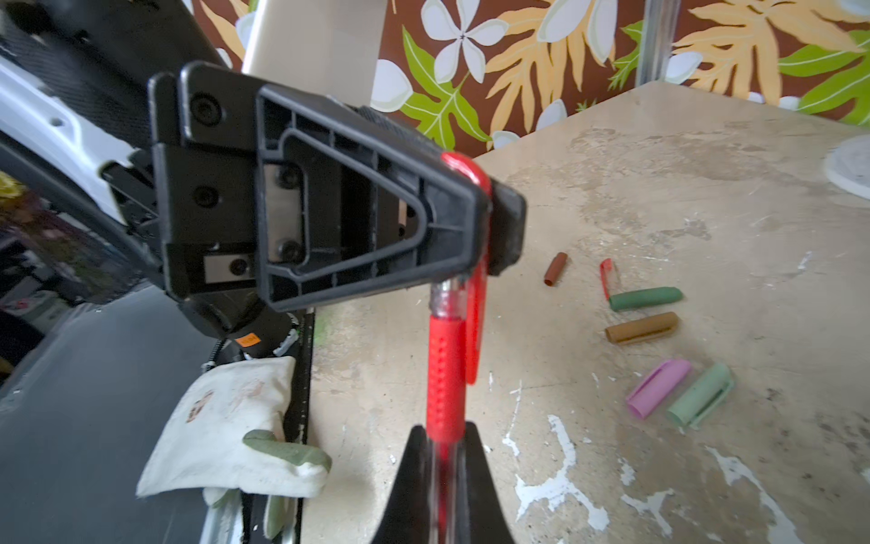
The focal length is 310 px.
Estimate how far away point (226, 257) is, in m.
0.105
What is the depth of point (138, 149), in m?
0.182
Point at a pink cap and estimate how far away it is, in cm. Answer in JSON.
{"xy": [672, 371], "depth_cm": 23.6}
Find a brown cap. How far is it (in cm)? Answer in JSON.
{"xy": [557, 265], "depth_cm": 34.1}
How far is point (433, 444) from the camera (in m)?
0.076
